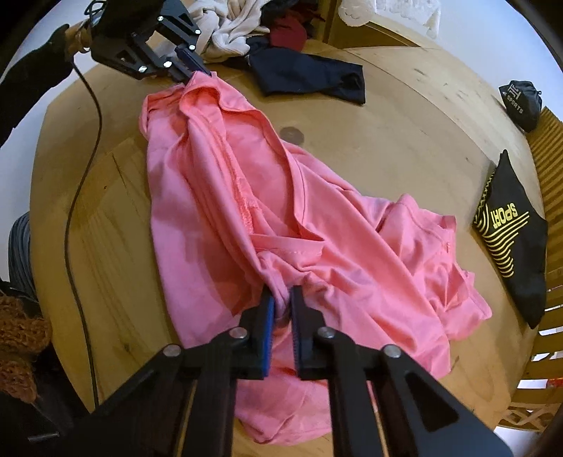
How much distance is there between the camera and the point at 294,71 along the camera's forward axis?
240mm

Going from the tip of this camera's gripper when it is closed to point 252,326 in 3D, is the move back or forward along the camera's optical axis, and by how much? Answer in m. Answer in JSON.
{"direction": "back", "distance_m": 0.044}

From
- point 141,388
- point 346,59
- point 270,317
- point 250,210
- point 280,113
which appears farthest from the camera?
point 346,59

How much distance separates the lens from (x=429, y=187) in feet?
0.673

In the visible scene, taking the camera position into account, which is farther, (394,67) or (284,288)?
(394,67)

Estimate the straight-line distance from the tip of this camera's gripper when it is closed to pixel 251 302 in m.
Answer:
0.024

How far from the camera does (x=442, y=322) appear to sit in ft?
0.439

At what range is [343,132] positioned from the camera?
22.1 centimetres

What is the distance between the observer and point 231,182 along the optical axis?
16.1cm

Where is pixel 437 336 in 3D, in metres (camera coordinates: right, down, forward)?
(0.121, 0.080, 0.124)

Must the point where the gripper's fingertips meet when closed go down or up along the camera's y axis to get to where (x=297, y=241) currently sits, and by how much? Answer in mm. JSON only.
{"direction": "up", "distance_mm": 32}

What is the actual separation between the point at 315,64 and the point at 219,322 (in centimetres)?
35.3

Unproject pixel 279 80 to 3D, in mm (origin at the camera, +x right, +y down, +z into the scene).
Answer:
(-6, -203, 232)

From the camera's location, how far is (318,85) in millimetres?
239

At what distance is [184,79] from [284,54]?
0.175m

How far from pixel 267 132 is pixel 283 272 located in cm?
14.2

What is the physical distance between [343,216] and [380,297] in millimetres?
62

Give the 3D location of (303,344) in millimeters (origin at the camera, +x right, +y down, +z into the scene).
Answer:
(7, 42, 74)

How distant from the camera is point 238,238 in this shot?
5.07 inches

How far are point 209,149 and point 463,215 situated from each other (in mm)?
288

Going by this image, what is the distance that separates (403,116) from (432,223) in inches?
7.89

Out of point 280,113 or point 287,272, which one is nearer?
point 287,272

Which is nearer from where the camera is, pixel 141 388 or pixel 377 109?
pixel 141 388

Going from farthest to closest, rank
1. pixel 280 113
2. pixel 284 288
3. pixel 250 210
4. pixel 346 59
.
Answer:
pixel 346 59, pixel 280 113, pixel 250 210, pixel 284 288

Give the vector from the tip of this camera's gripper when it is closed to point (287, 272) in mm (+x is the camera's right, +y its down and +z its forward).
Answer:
(1, -15, -6)

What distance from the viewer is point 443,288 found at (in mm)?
139

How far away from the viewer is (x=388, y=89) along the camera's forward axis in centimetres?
28.2
